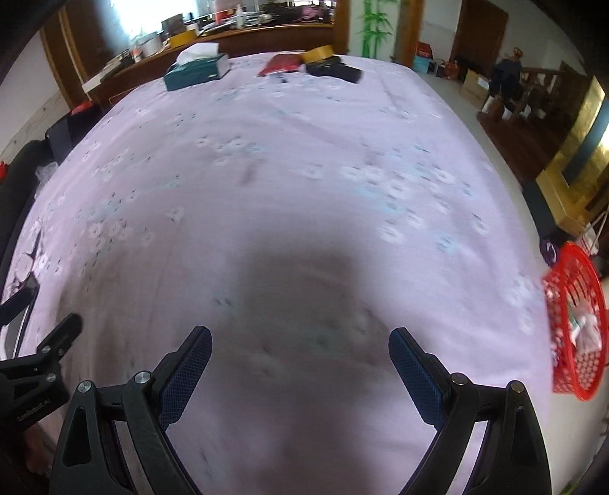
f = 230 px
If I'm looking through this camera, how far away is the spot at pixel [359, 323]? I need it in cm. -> 15.1cm.
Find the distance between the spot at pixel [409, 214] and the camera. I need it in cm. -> 19.0cm.
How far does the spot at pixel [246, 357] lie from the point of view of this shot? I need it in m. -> 0.144m.
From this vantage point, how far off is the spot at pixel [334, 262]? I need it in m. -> 0.173m.
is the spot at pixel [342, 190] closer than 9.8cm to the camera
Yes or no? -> No.
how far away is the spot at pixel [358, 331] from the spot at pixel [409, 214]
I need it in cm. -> 11.4cm.
